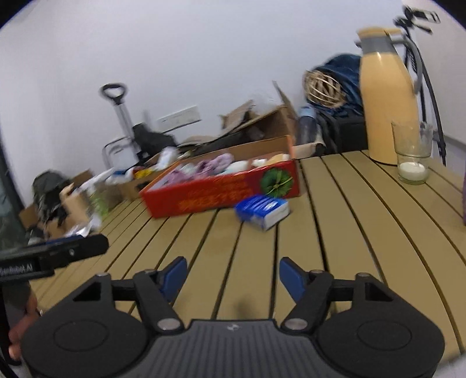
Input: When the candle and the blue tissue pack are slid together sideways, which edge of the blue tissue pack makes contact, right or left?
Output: right
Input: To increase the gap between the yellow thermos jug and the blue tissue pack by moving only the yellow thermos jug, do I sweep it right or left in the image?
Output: right
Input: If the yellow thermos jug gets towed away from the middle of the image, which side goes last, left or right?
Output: left
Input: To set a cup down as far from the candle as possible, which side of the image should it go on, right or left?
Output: left
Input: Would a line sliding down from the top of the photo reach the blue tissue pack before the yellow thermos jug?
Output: no
